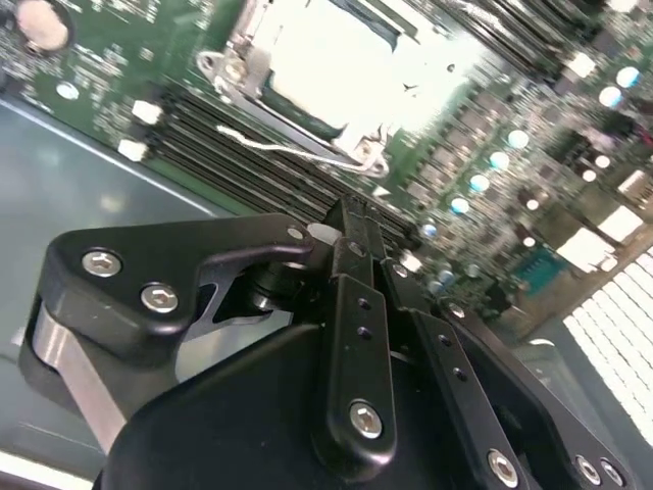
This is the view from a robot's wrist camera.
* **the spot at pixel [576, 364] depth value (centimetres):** 18.6
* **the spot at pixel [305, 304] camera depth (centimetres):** 11.2
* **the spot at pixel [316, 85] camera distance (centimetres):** 17.8
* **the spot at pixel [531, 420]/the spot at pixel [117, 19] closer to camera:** spot at pixel [531, 420]
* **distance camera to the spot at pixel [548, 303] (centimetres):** 21.6
